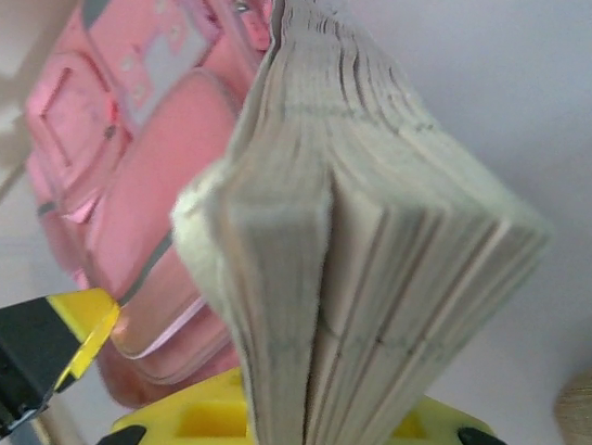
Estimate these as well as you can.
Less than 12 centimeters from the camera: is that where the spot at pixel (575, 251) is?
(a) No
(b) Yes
a
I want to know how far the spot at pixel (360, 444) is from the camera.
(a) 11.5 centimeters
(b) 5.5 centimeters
b
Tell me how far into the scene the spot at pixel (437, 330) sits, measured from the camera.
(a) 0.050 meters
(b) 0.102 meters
a
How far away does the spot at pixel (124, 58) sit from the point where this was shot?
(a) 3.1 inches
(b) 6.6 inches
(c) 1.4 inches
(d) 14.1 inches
d
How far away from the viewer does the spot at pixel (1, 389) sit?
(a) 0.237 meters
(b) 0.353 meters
a
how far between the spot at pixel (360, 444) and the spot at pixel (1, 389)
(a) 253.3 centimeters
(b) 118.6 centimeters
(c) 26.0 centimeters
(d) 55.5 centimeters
c
